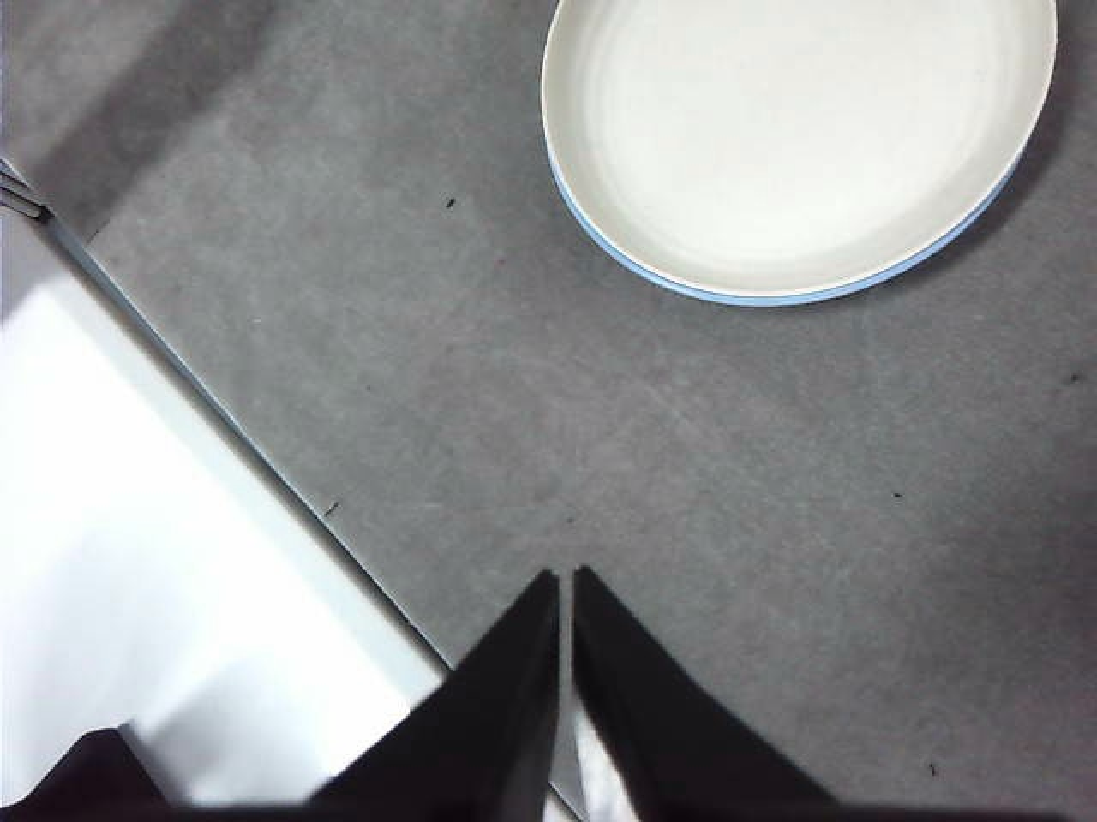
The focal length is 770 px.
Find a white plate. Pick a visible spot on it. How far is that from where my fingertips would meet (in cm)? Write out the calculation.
Where the fingertips would meet: at (568, 594), depth ~ 12.3 cm
White plate: at (760, 153), depth ~ 33.7 cm
Ahead = object depth - fingertip depth = 33.7 - 12.3 = 21.4 cm
Right of the fingertips ~ 8.5 cm
Down from the fingertips ~ -14.1 cm
Distance = sqrt(ahead**2 + right**2 + down**2) = sqrt(21.4**2 + 8.5**2 + (-14.1)**2) = 27.0 cm
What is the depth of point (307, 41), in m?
0.42
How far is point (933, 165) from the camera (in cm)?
31.2
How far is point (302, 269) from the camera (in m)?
0.39
